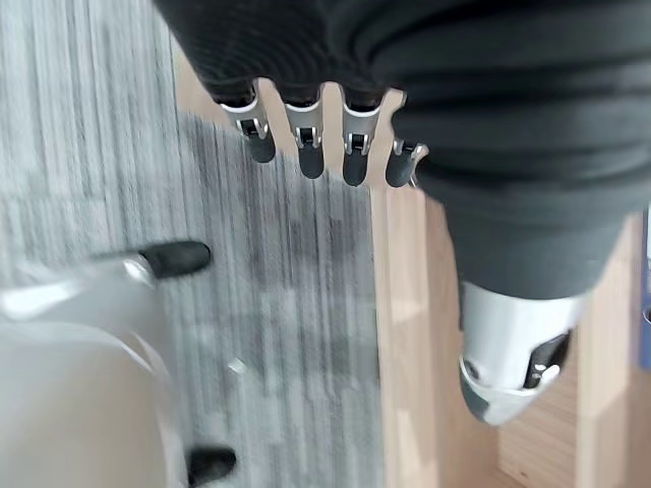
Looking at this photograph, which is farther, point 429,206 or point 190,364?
point 429,206

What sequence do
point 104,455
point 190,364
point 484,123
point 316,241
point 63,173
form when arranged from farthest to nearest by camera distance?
point 316,241
point 190,364
point 63,173
point 104,455
point 484,123

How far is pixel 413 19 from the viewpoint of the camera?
49 mm

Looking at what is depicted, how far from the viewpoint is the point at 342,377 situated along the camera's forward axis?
2.424 ft

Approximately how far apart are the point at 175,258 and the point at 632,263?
0.659m

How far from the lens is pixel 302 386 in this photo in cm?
69.6

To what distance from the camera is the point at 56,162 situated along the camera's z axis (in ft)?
1.622

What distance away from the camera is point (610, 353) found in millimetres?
381

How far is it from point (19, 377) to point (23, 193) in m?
0.451

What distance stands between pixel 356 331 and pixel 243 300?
10.88 inches

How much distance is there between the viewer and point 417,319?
29.14 inches

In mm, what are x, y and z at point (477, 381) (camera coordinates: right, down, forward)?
(36, 30, 79)

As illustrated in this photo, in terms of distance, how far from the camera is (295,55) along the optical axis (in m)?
0.071

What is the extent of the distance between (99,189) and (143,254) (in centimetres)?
12.4

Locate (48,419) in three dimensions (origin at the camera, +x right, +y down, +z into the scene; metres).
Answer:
(-0.151, 0.084, 0.168)

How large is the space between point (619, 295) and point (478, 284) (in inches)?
17.37

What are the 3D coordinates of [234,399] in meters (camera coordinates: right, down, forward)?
(-0.196, 0.273, 0.634)

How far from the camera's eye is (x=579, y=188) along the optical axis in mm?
48

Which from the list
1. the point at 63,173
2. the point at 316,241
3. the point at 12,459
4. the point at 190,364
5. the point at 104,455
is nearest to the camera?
the point at 12,459

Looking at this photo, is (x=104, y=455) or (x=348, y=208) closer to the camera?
(x=104, y=455)

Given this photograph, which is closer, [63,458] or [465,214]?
[465,214]

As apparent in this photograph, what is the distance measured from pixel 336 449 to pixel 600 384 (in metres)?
0.559

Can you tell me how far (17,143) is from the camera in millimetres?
473
